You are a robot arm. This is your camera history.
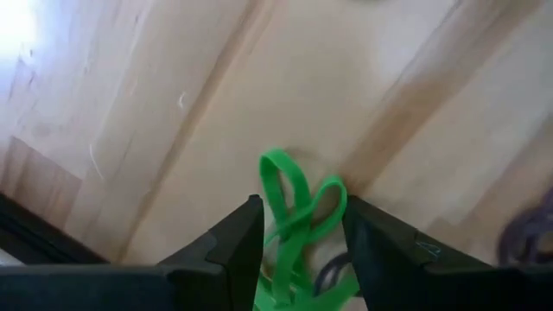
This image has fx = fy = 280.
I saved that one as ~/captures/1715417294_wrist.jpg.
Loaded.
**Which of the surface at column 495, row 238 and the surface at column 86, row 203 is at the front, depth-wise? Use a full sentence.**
Depth-wise, of the surface at column 495, row 238 and the surface at column 86, row 203, the nearer is the surface at column 495, row 238.

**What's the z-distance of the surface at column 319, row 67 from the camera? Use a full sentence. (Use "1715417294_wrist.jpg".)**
The surface at column 319, row 67 has a depth from the camera of 9.8 centimeters.

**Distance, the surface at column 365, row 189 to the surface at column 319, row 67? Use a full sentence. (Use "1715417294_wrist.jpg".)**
Measured point to point, the surface at column 365, row 189 and the surface at column 319, row 67 are 4.9 centimeters apart.

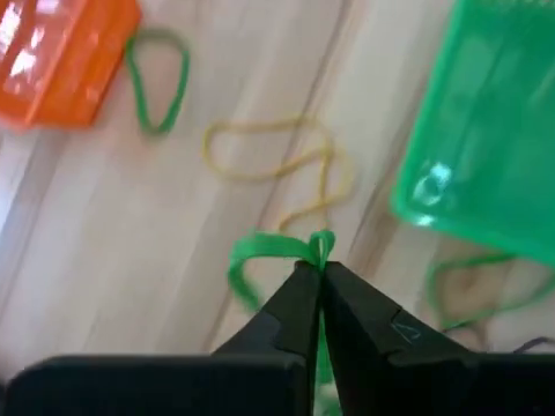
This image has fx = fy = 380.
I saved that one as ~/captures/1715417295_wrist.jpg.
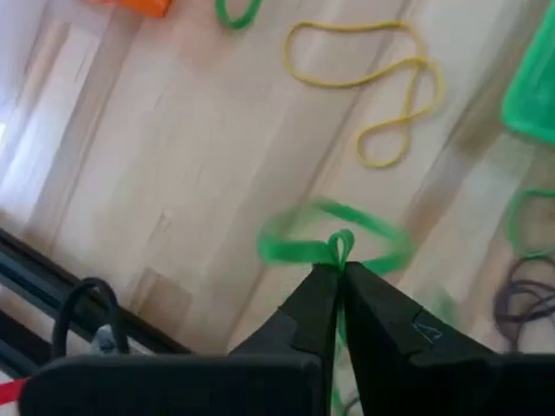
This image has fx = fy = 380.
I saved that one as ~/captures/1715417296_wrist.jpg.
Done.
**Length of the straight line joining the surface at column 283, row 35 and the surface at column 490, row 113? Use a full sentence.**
The actual distance between the surface at column 283, row 35 and the surface at column 490, row 113 is close to 12.4 centimeters.

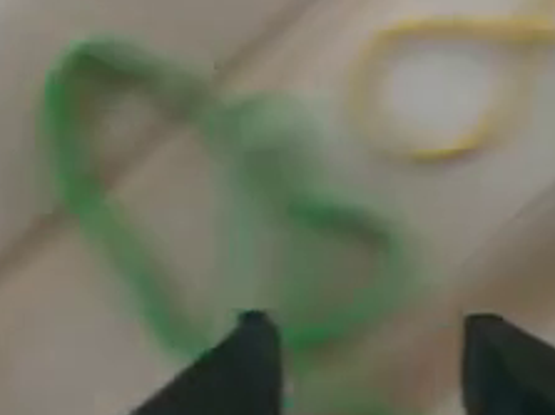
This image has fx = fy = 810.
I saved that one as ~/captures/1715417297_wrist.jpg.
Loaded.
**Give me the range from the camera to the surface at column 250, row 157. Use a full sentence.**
The picture puts the surface at column 250, row 157 at a depth of 14.3 centimeters.

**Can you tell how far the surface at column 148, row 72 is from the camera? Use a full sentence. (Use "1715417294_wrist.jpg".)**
In camera coordinates, the surface at column 148, row 72 has a depth of 10.8 centimeters.

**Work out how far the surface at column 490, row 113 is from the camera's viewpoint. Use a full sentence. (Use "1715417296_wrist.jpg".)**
From the look of it, the surface at column 490, row 113 is 19.1 centimeters from the camera.

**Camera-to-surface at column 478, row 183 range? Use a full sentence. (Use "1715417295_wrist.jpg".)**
The camera sees the surface at column 478, row 183 at a depth of 20.5 centimeters.

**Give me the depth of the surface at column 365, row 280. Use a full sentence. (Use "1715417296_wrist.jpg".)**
The camera sees the surface at column 365, row 280 at a depth of 9.0 centimeters.

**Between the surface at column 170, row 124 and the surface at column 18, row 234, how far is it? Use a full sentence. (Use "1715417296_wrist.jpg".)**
Measured in 3D, the distance from the surface at column 18, row 234 to the surface at column 170, row 124 is 14.0 centimeters.

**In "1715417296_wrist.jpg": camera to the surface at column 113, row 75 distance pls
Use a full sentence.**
The surface at column 113, row 75 is at a depth of 24.8 centimeters.

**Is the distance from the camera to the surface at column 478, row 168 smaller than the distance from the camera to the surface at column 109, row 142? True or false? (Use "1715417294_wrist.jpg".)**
true

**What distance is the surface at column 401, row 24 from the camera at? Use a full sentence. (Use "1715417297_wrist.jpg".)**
Seen from the camera, the surface at column 401, row 24 lies at a depth of 14.0 centimeters.

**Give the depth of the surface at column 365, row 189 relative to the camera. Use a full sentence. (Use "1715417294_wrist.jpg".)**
The surface at column 365, row 189 sits 10.8 centimeters from the camera.

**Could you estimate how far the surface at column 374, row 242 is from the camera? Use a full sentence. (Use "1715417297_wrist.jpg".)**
From the look of it, the surface at column 374, row 242 is 14.5 centimeters from the camera.

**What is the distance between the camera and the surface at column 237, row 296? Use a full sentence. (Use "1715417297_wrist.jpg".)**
The estimated depth of the surface at column 237, row 296 from the camera is 14.6 centimeters.

